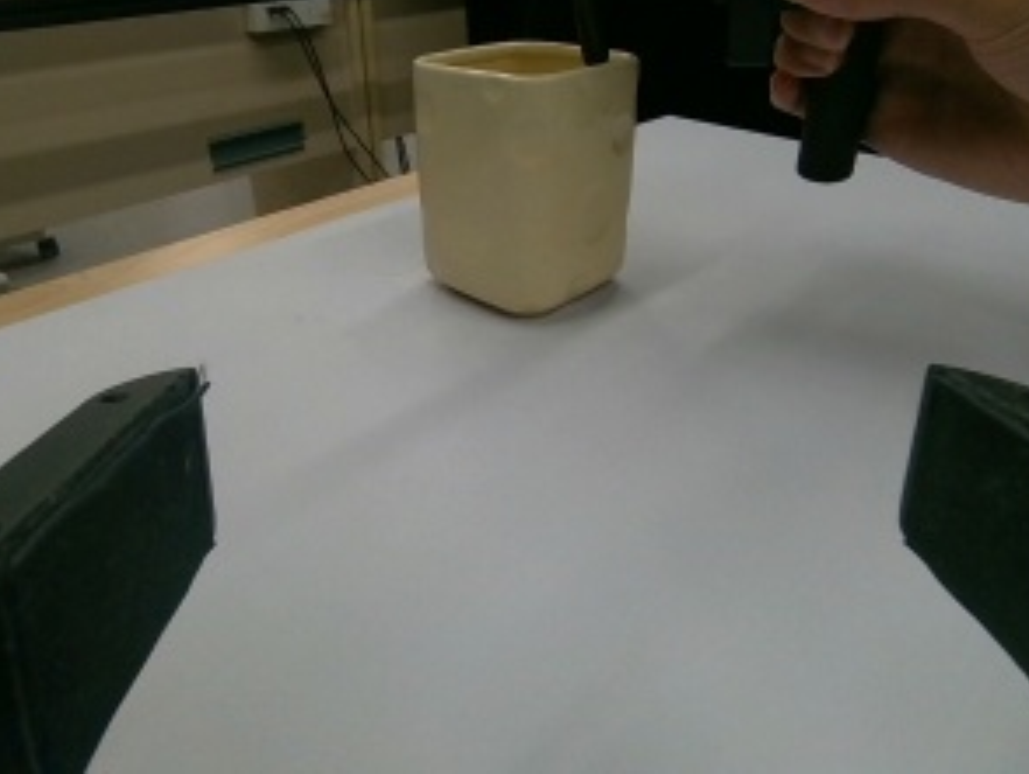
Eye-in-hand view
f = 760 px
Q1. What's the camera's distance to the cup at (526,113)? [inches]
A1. Looks like 11.9 inches.

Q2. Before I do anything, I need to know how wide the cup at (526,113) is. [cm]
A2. Around 9.5 centimeters, I'd say.

